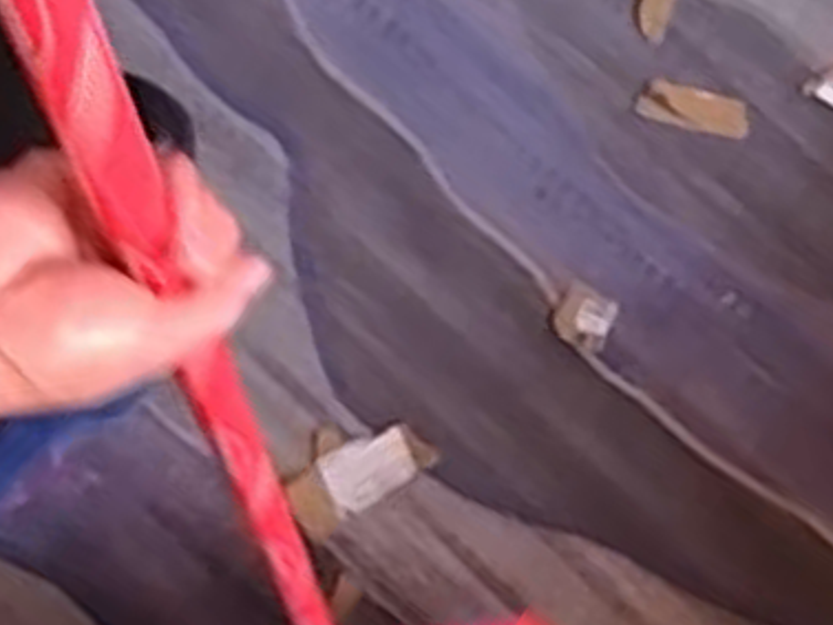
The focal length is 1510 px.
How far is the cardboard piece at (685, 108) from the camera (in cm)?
133.2
